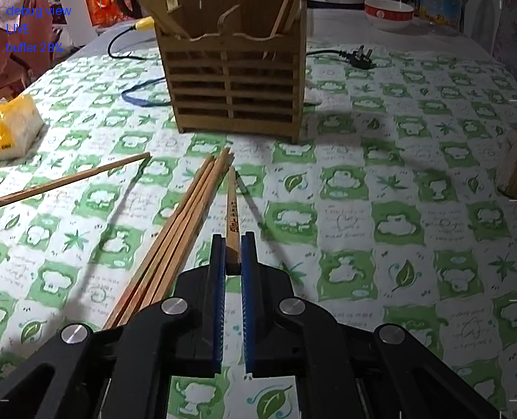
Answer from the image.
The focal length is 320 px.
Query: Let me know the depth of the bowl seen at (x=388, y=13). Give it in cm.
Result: 55.1
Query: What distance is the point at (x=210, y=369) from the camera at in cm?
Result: 7.0
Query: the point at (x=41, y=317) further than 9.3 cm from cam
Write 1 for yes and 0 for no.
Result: 1
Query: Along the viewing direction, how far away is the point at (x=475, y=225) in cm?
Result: 23.6
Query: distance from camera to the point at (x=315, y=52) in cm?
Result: 46.8
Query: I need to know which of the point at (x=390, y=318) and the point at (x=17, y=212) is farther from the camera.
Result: point at (x=17, y=212)
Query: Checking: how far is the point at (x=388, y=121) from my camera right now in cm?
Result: 34.2
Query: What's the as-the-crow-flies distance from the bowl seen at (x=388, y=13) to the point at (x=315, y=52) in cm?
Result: 25.8
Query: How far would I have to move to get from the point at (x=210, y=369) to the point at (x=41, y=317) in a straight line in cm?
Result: 21.2
